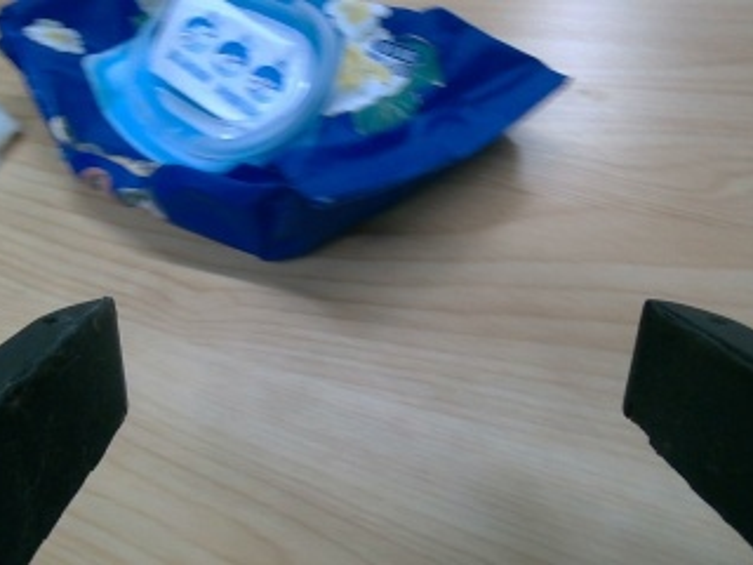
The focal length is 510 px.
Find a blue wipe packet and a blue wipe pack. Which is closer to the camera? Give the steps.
Blue wipe packet: at (271, 205), depth ≈ 15.4 cm
Blue wipe pack: at (260, 116), depth ≈ 19.6 cm
Depths: 15.4 < 19.6
Closer to the camera: blue wipe packet
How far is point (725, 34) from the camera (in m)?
0.215
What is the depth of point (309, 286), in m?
0.169
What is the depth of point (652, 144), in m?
0.186
